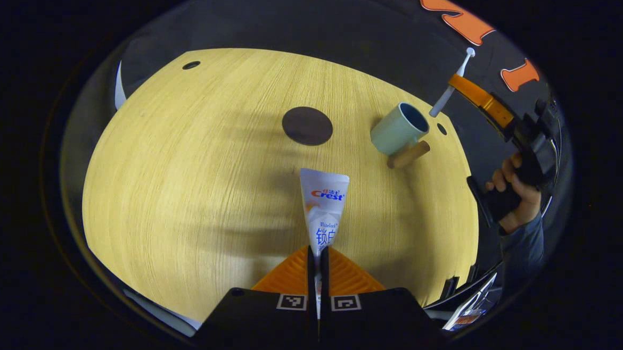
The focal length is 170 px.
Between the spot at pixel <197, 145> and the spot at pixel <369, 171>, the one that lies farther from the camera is the spot at pixel <369, 171>.
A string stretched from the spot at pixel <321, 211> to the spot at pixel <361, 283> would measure 75 mm.
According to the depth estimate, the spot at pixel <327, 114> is 309 mm from the camera.
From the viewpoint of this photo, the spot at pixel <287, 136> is 261 mm away.
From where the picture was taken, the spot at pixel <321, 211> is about 141 mm away.
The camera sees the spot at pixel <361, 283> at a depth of 81 mm.
